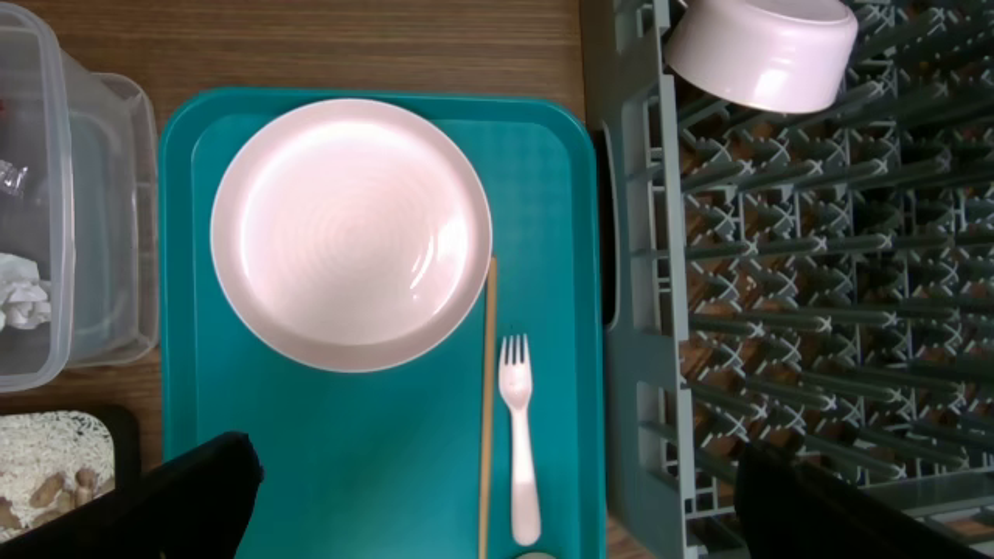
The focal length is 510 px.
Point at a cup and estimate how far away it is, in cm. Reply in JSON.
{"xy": [761, 52], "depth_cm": 31.1}
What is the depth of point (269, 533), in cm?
35.0
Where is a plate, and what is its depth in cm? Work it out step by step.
Location: (353, 235)
Edges: (212, 236), (491, 236)
Span in the image = 491 - 212 = 279 px
Physical span: about 18.6 cm
Depth = focal length * physical span / span in the image = 510 * 18.6 / 279 = 34.0 cm
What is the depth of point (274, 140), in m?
0.336
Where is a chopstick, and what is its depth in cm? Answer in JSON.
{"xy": [491, 274], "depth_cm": 37.6}
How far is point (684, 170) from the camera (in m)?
0.389
